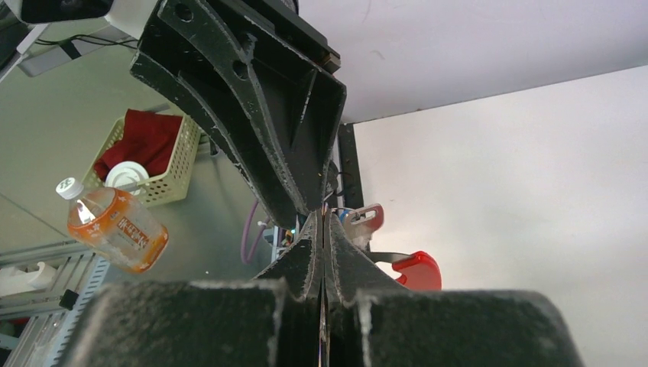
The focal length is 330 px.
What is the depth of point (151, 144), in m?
0.77
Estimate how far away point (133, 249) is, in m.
0.55
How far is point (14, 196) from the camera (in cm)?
107.4
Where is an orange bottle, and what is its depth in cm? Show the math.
Position in the image: (113, 225)
Opposite edges: (57, 186), (159, 254)
Size in the image = sqrt((159 - 57)^2 + (254 - 186)^2) = 123 px
Actual size: about 19.4 cm
Distance = focal length * actual size / size in the image = 330 * 19.4 / 123 = 52.0 cm
